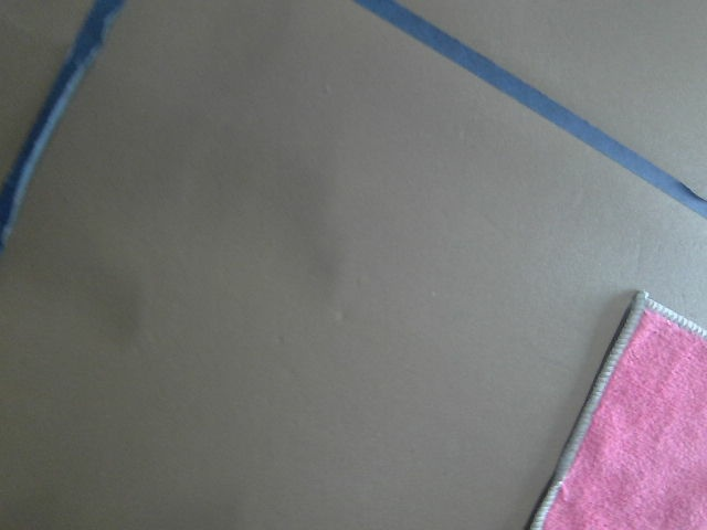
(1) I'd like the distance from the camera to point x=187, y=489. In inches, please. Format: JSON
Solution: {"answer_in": 8.9}
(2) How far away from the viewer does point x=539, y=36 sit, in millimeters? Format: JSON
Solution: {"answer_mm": 253}
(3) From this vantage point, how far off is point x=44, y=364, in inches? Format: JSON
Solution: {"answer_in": 8.1}
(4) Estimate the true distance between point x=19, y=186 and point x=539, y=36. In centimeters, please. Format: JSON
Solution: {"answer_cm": 24.2}
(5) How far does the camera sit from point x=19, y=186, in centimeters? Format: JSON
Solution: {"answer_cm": 19.8}
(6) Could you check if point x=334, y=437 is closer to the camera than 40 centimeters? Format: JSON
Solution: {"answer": true}
